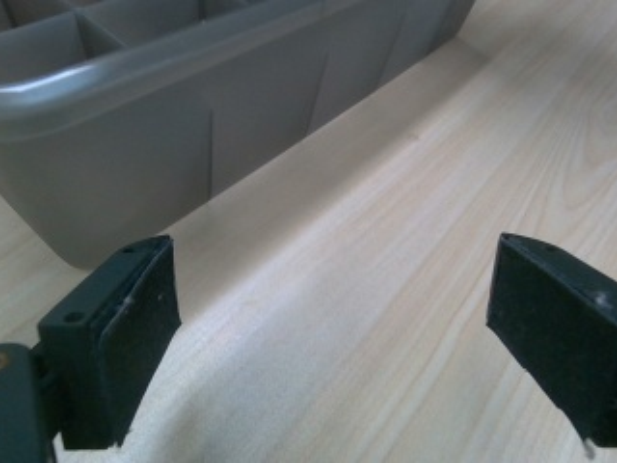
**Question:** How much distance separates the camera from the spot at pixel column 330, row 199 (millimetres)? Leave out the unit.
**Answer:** 185

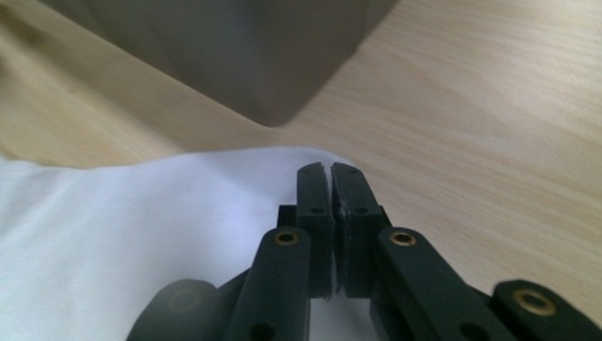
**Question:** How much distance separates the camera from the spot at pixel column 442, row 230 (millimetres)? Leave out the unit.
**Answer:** 115

